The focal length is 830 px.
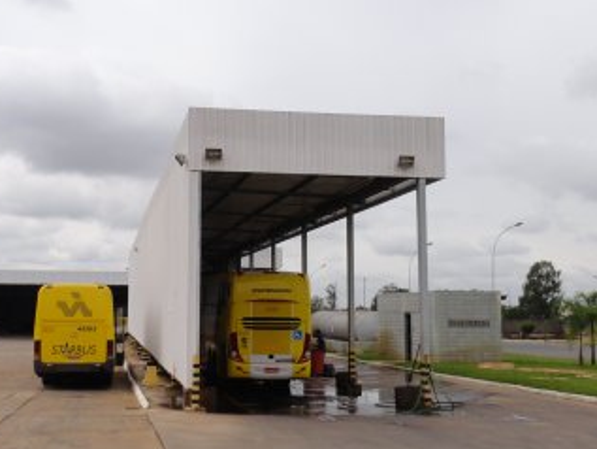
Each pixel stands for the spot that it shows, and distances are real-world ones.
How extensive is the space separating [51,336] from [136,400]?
4118mm

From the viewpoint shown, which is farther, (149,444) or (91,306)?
(91,306)

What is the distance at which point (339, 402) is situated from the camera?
19818 mm

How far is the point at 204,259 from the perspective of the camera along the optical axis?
4725 centimetres

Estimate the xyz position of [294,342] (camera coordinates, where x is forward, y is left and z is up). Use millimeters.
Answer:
(19445, 111, -2741)

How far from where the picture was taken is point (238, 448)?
12.1m

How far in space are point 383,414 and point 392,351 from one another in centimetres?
2127

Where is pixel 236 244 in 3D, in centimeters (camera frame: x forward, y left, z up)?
(4030, 305, -98)

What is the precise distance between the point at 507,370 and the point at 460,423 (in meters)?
15.0

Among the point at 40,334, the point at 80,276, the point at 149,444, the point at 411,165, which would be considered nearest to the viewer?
the point at 149,444

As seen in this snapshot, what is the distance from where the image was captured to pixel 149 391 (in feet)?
70.7

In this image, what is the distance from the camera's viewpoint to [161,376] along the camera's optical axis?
26.1 meters

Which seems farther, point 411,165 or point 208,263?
point 208,263

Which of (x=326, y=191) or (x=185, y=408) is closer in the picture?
(x=185, y=408)

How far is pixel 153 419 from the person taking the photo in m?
15.2

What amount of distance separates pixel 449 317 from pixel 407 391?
713 inches

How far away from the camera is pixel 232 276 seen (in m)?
20.6

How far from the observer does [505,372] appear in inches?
1141

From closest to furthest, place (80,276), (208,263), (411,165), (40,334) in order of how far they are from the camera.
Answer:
(411,165), (40,334), (208,263), (80,276)

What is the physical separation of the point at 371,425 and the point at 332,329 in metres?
35.0

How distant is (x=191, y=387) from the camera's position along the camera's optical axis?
16.8 metres

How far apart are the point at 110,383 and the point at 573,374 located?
1566 cm

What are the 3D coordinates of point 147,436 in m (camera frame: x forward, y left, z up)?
(13.07, 2.40, -3.37)
